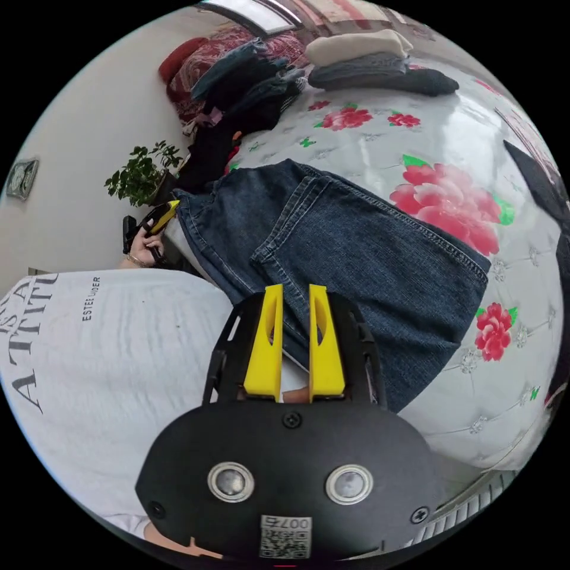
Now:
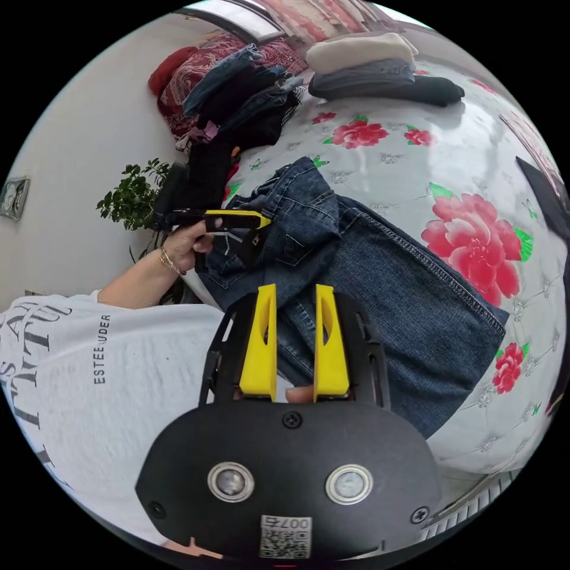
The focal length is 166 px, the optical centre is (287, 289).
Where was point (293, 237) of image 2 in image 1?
moved
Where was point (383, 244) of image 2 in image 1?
[353, 203]
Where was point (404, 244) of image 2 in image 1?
[372, 200]
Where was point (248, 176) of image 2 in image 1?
[246, 157]
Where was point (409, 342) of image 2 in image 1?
[377, 286]
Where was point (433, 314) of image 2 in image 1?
[401, 260]
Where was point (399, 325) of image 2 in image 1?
[366, 271]
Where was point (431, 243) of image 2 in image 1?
[399, 202]
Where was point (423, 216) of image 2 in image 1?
[393, 180]
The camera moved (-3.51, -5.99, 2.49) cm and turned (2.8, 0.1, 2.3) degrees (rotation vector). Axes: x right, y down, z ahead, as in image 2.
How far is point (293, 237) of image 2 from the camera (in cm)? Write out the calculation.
Match in image 1: it moved, so can't triangulate
Estimated depth ≈ 23.4 cm
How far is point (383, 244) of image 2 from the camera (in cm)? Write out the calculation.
Match in image 1: (353, 203)
Lens distortion: too large to triangulate
Estimated depth ≈ 19.1 cm
